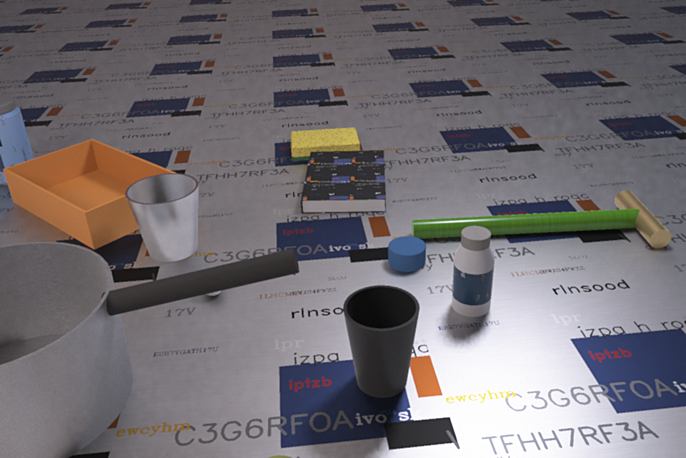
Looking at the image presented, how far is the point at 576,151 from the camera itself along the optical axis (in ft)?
3.57

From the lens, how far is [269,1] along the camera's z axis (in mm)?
2351

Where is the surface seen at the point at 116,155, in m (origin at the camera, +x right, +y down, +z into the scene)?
(-0.356, -0.115, 1.028)

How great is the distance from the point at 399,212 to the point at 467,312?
9.79 inches

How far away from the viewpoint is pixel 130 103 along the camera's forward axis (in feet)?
4.58

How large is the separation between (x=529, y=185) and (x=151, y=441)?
65.6 cm

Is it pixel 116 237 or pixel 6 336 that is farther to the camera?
pixel 116 237

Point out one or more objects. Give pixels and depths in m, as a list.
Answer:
- book [344, 182]: 0.965 m

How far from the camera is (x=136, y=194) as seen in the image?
83.3cm

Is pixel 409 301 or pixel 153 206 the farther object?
pixel 153 206

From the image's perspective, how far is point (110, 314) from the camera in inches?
22.50

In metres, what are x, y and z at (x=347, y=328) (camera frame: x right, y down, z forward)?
(0.004, 0.088, 0.585)

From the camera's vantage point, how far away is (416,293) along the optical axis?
752 mm

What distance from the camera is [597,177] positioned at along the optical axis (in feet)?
3.28

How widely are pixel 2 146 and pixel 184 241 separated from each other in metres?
0.41

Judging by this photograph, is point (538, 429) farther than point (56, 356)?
Yes

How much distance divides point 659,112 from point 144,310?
39.50 inches

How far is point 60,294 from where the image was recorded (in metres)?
0.68
